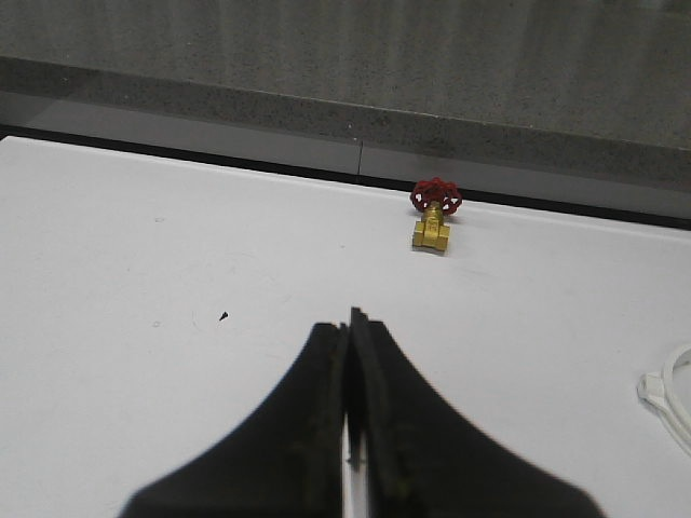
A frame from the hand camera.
Input: what is distance of the spot at pixel 432,266 to the camera
[a] 50.4 centimetres
[b] 97.9 centimetres
Output: a
Input: what is distance of the spot at pixel 475,430 to the camera
[a] 3.9 centimetres
[b] 7.5 centimetres
Output: b
Input: what is distance of the spot at pixel 450,432 to the camera
[a] 3.7 centimetres
[b] 7.4 centimetres
Output: b
Input: what is distance of the spot at pixel 517,83 to the camera
[a] 155.4 centimetres
[b] 62.3 centimetres
[c] 98.4 centimetres
Output: b
Input: what is distance of the spot at pixel 567,121 to the camera
[a] 8.0 centimetres
[b] 55.2 centimetres
[c] 15.2 centimetres
[d] 29.0 centimetres
Output: b
Input: what is distance of the spot at pixel 262,73 to the camera
[a] 59.6 centimetres
[b] 31.8 centimetres
Output: a
Input: How much distance lies between the spot at pixel 664,457 and the spot at pixel 475,430, point to point?
[a] 61.2 centimetres
[b] 102.7 centimetres
[c] 172.4 centimetres
[d] 36.5 centimetres
Output: d
